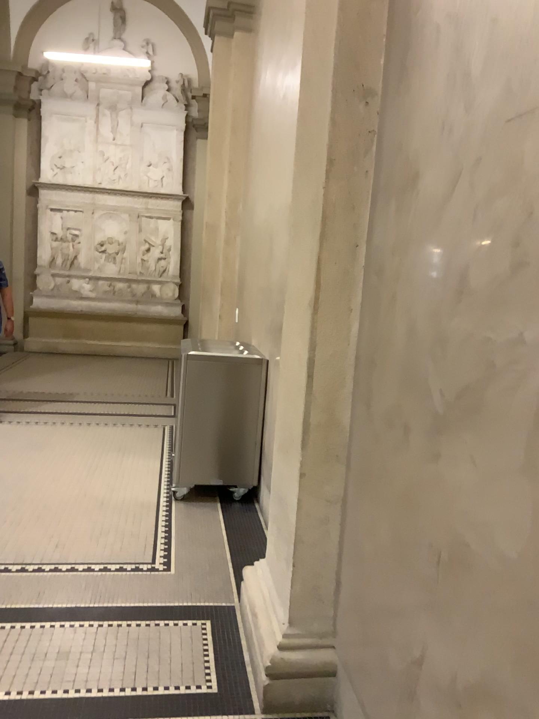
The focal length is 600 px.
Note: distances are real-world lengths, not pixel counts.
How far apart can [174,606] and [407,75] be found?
2355mm

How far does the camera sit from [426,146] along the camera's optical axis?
5.25 ft

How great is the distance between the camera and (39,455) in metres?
4.76

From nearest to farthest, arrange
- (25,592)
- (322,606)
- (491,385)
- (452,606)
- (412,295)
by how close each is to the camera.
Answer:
(491,385)
(452,606)
(412,295)
(322,606)
(25,592)

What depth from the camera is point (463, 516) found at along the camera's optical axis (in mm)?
1303

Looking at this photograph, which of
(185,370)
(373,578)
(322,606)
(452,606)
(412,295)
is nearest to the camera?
(452,606)

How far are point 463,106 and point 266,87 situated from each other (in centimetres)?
326

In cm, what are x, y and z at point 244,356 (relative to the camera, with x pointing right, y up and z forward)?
(-17, 0, 393)

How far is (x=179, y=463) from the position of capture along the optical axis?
13.1ft

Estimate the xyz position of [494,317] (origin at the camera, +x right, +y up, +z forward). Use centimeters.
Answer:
(45, 8, 123)

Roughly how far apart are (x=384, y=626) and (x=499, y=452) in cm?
79

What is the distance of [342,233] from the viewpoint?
2.04 m

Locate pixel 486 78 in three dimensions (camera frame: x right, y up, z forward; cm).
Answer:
(47, 60, 131)

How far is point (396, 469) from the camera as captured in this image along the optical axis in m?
1.70

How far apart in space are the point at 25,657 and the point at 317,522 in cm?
126

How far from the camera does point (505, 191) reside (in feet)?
3.97

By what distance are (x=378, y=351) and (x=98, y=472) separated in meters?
3.16

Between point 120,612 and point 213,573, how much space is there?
0.56 metres

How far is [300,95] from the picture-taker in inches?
90.5

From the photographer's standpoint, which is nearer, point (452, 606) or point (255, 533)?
point (452, 606)

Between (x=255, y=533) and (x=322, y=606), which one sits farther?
(x=255, y=533)

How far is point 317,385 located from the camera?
2096 mm

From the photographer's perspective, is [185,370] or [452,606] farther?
[185,370]
